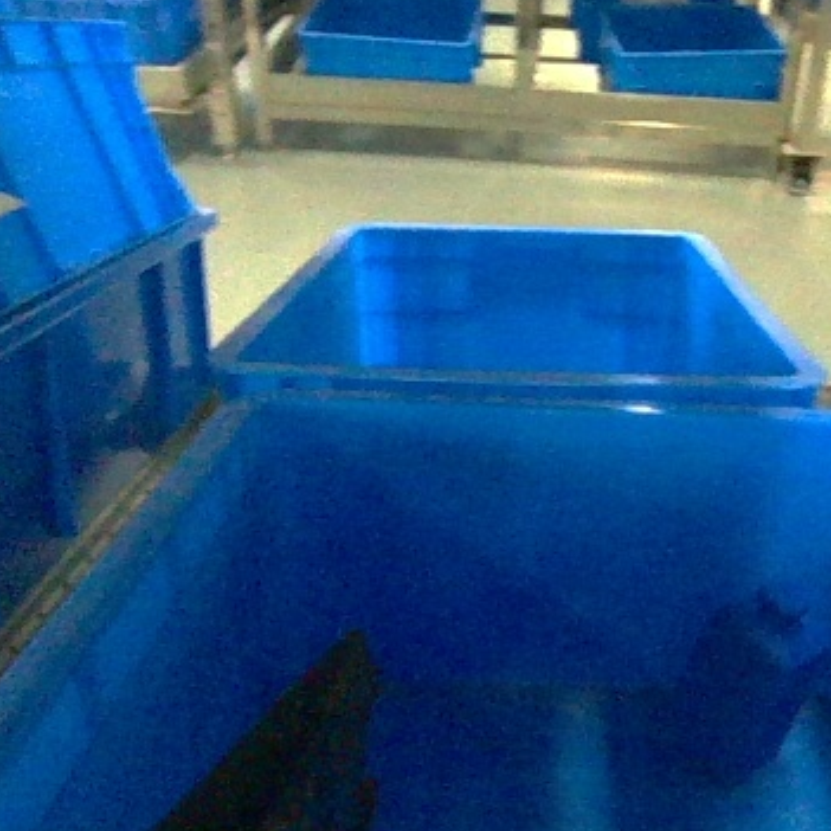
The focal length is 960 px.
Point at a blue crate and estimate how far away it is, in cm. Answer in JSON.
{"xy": [406, 308], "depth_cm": 87.8}
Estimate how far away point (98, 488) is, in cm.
65.7
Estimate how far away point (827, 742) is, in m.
0.46
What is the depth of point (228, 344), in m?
0.52
